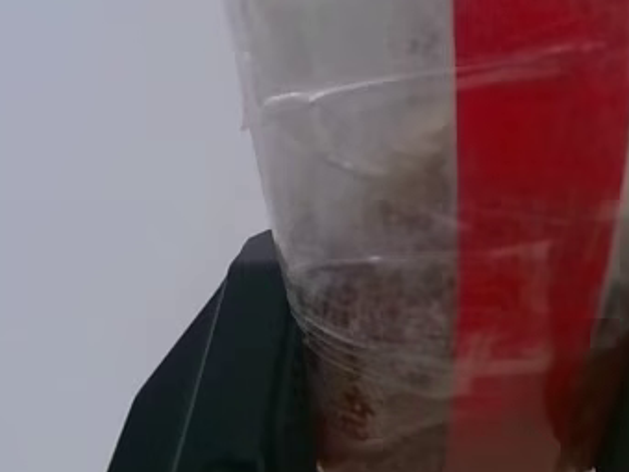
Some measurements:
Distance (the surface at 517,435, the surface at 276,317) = 26 millimeters
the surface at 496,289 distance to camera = 61 millimeters
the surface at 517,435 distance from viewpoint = 70 millimeters
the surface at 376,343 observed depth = 66 millimeters
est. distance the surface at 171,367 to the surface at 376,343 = 19 millimeters
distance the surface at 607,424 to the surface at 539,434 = 9 millimeters
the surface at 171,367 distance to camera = 70 millimeters
